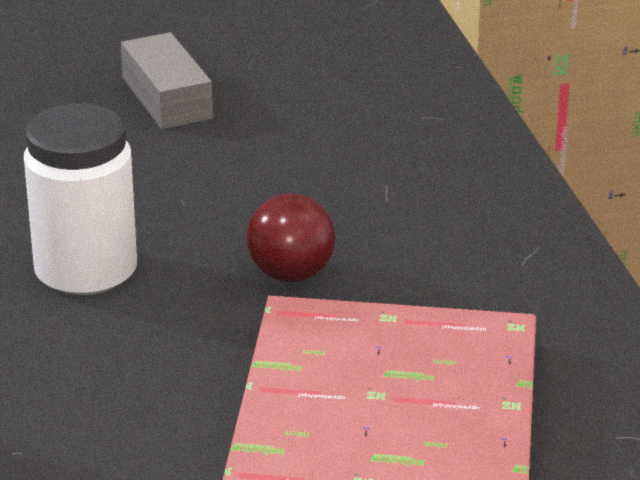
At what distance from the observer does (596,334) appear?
121.2cm

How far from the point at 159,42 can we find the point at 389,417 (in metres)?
0.47

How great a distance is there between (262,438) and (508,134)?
419 mm

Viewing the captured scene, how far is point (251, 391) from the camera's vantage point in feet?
3.69

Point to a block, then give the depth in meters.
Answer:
(166, 80), 1.424 meters

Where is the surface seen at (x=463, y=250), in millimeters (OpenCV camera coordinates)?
(95, 7, 1292)

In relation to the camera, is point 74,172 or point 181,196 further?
point 181,196

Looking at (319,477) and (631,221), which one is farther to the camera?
(631,221)

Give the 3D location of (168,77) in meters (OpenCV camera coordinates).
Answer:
(-0.111, -0.119, 1.428)

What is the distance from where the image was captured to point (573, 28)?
7.265ft

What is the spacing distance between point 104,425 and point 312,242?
0.610 ft

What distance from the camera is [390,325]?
46.47 inches

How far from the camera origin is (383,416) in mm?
1106

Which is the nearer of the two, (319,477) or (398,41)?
(319,477)

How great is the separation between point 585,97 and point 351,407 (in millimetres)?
1221

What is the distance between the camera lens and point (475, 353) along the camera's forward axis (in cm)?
115.7

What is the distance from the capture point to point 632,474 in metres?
1.10

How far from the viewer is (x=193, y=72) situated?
1435 mm
